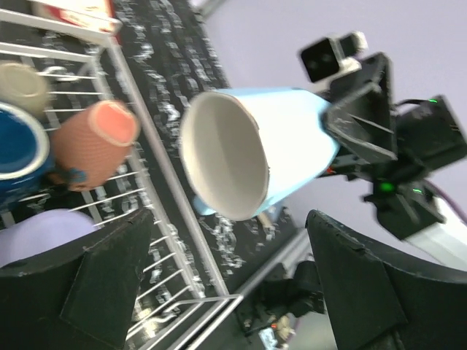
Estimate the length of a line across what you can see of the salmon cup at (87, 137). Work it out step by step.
Actual size ~ 7.3 cm
Opposite edges: (69, 117), (116, 169)
Size in the image = sqrt((116 - 69)**2 + (169 - 117)**2) = 70 px
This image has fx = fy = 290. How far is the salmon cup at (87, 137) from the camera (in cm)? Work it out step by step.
Distance = focal length * actual size / size in the image = 290 * 7.3 / 70 = 30.2 cm
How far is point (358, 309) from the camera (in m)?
0.090
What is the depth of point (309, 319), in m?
0.692
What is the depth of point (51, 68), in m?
0.401
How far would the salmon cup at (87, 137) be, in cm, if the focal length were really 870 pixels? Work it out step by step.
Distance = focal length * actual size / size in the image = 870 * 7.3 / 70 = 90.7 cm
